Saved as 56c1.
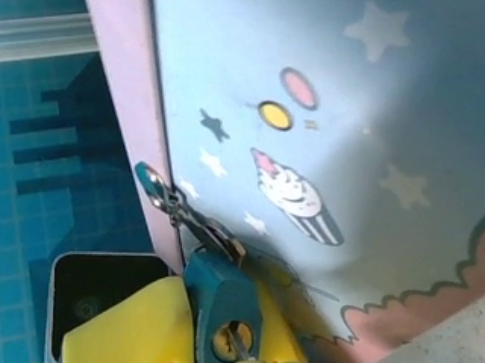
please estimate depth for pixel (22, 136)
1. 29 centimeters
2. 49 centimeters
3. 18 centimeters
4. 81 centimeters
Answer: 4
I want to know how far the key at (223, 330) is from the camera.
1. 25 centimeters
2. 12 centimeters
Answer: 2
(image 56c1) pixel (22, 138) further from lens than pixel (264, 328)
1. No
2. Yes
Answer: 2
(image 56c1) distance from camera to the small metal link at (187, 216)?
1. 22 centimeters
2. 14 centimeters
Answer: 2
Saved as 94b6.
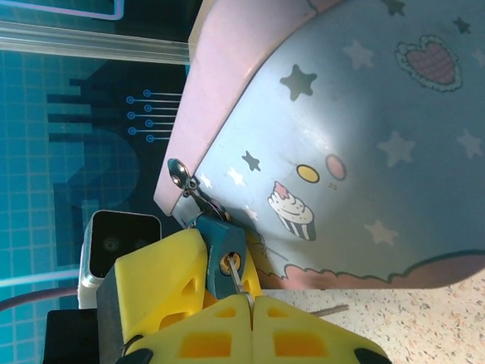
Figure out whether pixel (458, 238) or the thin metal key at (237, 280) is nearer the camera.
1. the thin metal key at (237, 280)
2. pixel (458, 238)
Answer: 2
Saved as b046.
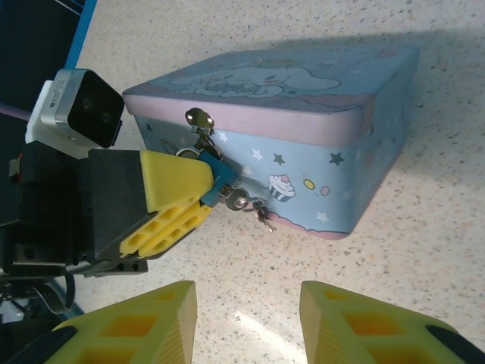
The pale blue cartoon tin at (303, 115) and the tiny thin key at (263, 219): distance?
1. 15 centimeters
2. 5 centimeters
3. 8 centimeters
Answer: 3
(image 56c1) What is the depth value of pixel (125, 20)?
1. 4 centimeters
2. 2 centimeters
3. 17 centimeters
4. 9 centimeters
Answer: 4
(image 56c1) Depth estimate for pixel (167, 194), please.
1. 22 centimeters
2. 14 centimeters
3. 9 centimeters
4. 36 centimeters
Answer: 2
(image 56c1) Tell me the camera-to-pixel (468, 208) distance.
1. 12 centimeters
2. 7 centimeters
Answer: 2
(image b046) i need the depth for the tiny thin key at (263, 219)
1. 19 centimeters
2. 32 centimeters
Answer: 1
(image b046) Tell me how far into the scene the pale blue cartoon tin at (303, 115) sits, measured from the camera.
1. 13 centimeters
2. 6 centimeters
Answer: 1
